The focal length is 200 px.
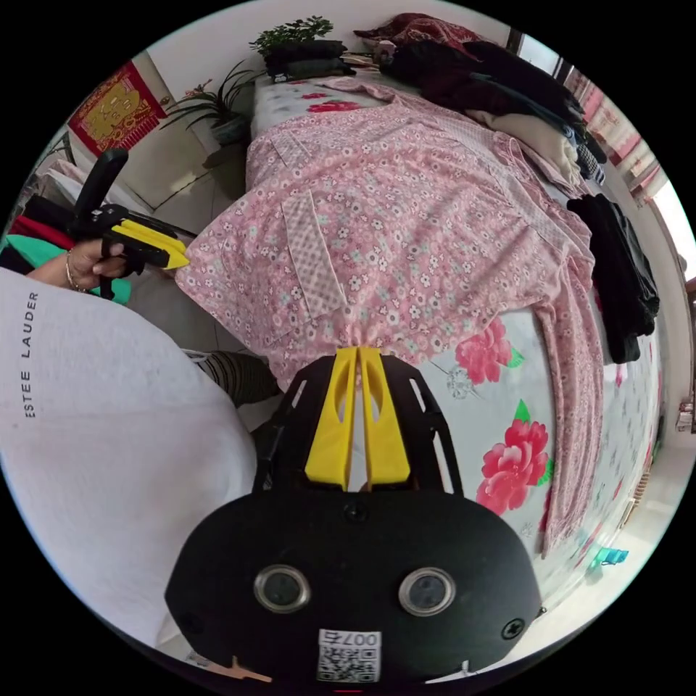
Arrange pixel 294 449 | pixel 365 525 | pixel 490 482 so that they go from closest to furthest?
pixel 365 525, pixel 294 449, pixel 490 482

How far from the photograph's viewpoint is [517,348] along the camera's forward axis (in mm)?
223

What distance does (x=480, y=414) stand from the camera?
0.700 ft

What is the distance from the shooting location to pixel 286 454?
0.213ft

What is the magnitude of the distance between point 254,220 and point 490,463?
466mm

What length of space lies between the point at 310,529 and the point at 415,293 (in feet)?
0.75

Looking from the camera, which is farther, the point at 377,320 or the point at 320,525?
the point at 377,320

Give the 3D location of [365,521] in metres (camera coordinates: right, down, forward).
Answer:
(0.005, 0.043, 0.042)

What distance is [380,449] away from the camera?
6.6cm

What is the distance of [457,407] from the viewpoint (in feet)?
0.70

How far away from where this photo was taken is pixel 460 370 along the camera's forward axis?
0.22m

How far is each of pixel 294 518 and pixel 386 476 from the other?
0.101 feet

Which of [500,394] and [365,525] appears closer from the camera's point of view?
[365,525]

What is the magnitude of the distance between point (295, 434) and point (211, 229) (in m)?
0.33

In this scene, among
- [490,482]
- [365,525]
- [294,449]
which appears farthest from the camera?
[490,482]

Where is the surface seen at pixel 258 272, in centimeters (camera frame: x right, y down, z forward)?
(-11.8, -10.8, 24.2)

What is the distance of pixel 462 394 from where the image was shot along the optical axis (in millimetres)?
216

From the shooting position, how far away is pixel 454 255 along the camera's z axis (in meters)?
0.22

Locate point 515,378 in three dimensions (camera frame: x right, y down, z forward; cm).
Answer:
(23.0, 3.3, 21.9)

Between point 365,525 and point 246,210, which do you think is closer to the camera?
point 365,525

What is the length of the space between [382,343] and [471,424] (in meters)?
0.15

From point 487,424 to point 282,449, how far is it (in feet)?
0.83

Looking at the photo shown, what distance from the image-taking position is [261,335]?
0.26 m
